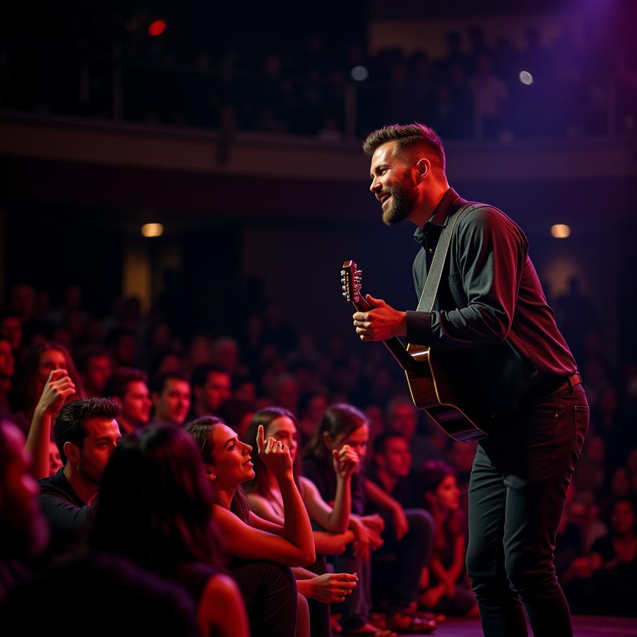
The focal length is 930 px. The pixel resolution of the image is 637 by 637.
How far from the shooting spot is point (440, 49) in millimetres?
12359

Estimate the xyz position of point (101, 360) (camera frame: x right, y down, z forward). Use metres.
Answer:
(-1.24, 0.24, 5.34)

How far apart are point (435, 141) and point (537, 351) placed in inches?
27.5

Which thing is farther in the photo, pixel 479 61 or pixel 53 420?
pixel 479 61

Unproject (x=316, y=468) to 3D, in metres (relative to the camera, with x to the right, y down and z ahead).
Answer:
(-0.01, 0.75, 4.69)

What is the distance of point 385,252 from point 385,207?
949 cm

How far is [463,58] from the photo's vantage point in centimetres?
1090

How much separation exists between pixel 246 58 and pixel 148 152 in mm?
3051

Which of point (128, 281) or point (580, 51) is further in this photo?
point (128, 281)

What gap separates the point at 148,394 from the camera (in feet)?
16.4

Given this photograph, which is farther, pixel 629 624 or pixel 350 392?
pixel 350 392

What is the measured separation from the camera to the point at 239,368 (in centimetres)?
783

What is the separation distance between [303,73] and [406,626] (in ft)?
25.5

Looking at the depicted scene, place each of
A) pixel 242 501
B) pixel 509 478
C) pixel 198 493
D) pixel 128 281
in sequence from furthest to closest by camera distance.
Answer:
pixel 128 281 > pixel 242 501 > pixel 509 478 > pixel 198 493

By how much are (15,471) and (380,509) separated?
358cm

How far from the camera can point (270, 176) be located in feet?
33.6

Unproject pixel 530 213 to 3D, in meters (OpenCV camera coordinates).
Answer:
(2.36, -1.17, 10.37)

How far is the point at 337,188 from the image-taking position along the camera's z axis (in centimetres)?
1047

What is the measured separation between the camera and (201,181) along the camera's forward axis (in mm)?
9961

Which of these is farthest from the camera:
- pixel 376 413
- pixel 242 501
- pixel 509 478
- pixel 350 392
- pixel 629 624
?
pixel 350 392

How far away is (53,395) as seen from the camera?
3.16m

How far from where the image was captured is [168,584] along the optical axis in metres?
1.40

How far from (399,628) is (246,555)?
1.86 metres
